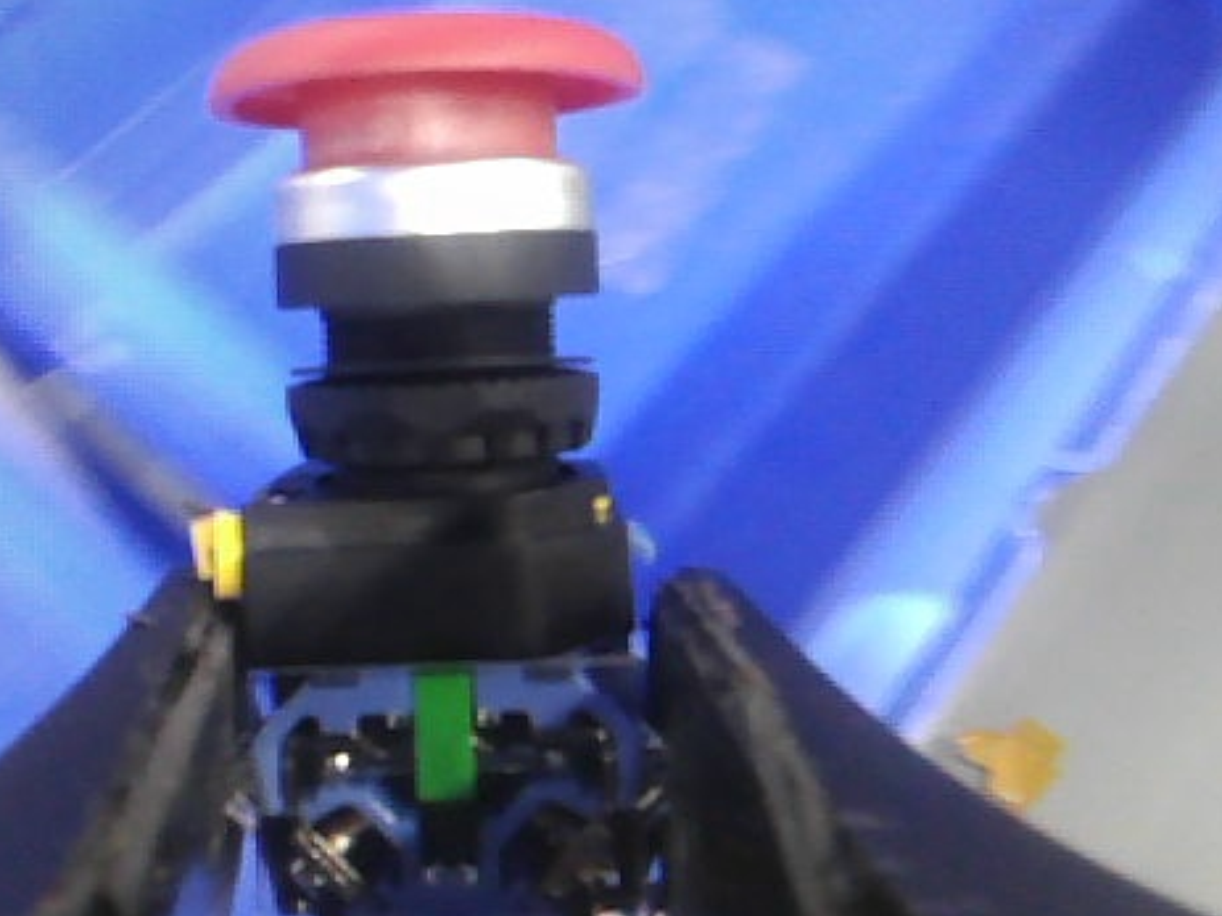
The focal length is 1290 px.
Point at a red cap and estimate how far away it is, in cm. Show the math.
Position in the image: (431, 88)
Endpoints: (209, 96), (642, 81)
Size in the image = √((642 − 209)² + (96 − 81)²) = 433 px
Real size ≈ 3.7 cm
Distance from the camera = focal length × real size / size in the image = 1290 × 3.7 / 433 = 11.0 cm
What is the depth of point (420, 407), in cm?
10.6
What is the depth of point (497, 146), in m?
0.108
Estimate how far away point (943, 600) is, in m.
0.239
